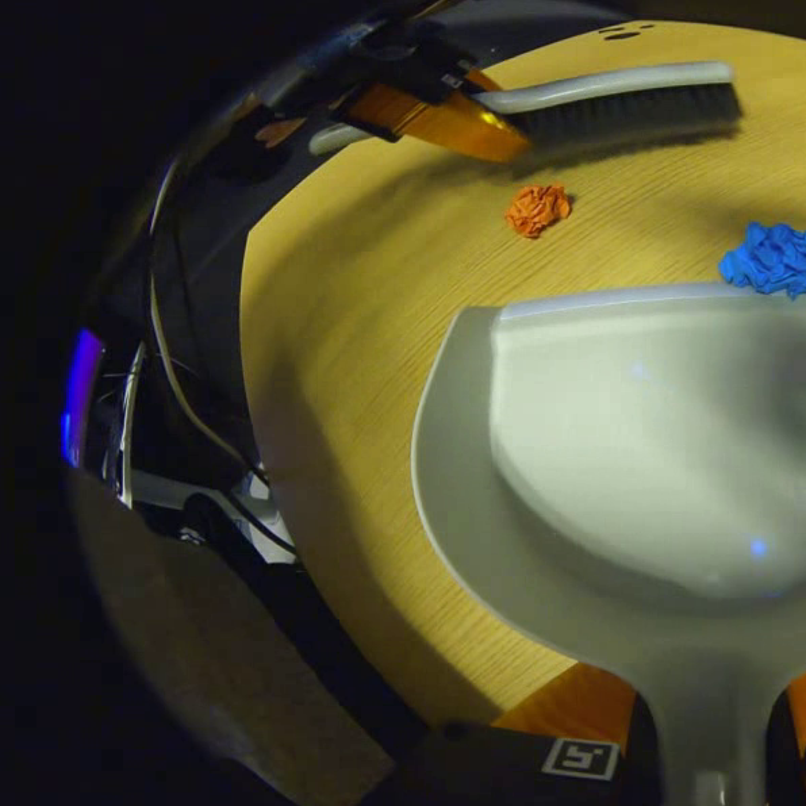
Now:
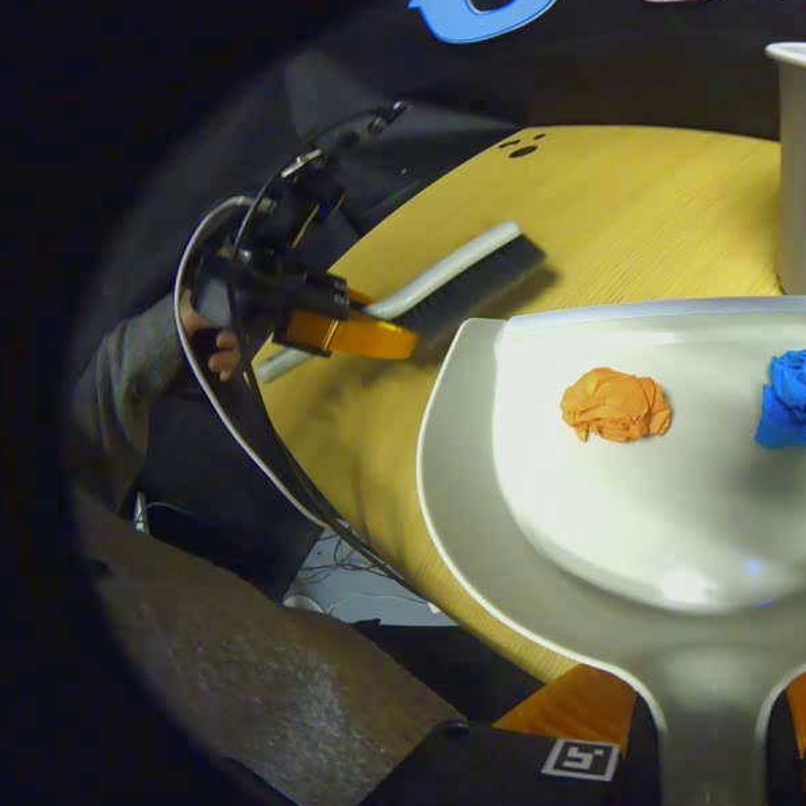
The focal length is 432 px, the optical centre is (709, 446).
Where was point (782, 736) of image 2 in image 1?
on the gripper
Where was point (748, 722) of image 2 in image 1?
on the gripper
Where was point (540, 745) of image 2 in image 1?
on the gripper
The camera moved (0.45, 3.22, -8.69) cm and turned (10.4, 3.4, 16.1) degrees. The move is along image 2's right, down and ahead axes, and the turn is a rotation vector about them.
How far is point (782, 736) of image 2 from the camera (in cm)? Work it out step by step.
In image 1: it moves with the camera, so can't triangulate
Depth by eye ≈ 7.7 cm
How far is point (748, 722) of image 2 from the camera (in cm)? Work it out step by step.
In image 1: it moves with the camera, so can't triangulate
Depth by eye ≈ 8.6 cm
